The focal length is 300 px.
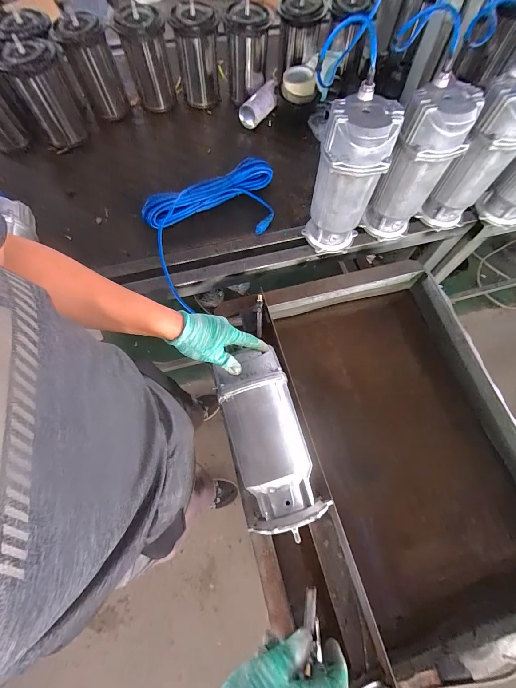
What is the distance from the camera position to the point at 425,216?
31.74 inches

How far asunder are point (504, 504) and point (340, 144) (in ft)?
2.73

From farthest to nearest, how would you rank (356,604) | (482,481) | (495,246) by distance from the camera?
(495,246), (482,481), (356,604)

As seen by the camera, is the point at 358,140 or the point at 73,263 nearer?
the point at 73,263

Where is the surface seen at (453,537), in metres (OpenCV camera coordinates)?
(0.455, 0.450, 0.691)

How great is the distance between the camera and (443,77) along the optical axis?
538 millimetres

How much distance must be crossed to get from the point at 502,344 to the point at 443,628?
158.0cm

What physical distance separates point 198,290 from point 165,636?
4.383ft

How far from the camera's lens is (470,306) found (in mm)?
1676

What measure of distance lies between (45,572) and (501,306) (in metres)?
2.12

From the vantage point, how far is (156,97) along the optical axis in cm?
96.5

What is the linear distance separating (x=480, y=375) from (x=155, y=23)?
4.219 feet

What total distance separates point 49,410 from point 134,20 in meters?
1.09

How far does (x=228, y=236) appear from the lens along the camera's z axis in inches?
31.49

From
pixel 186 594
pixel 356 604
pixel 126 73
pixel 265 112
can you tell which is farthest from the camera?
pixel 186 594

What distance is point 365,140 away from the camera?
511mm

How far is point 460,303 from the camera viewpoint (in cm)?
167.5

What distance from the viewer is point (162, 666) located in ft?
3.65

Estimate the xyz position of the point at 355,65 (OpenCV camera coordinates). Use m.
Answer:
(0.312, -0.893, 0.950)

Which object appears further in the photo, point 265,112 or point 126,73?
point 126,73

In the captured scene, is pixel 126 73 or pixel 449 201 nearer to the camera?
pixel 449 201

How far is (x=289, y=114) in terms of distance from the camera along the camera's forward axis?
0.94 meters

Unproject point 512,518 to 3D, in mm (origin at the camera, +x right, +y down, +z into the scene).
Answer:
(558, 383, 652)
